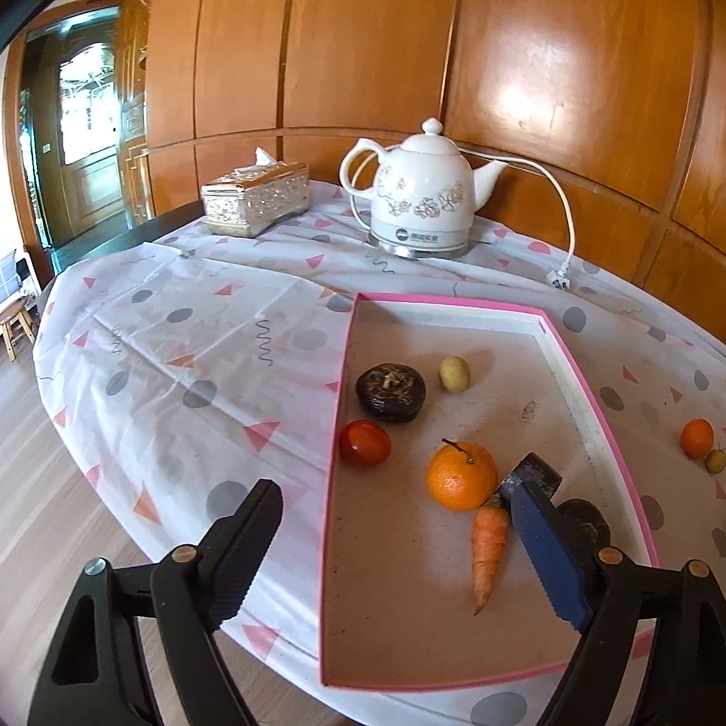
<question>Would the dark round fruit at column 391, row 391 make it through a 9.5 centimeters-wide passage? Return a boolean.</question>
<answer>True</answer>
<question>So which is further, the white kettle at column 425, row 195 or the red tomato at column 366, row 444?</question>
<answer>Comparing how far the white kettle at column 425, row 195 and the red tomato at column 366, row 444 are from the camera, the farther is the white kettle.</answer>
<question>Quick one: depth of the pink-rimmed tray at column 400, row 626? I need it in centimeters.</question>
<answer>The pink-rimmed tray at column 400, row 626 lies at roughly 14.3 centimeters from the camera.</answer>
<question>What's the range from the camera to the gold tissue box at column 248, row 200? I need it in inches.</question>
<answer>In camera coordinates, the gold tissue box at column 248, row 200 has a depth of 17.1 inches.</answer>
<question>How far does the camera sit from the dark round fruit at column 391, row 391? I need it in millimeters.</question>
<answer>In camera coordinates, the dark round fruit at column 391, row 391 has a depth of 226 millimeters.</answer>
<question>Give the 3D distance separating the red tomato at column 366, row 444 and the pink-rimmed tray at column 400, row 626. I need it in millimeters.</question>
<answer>The actual distance between the red tomato at column 366, row 444 and the pink-rimmed tray at column 400, row 626 is close to 104 millimeters.</answer>
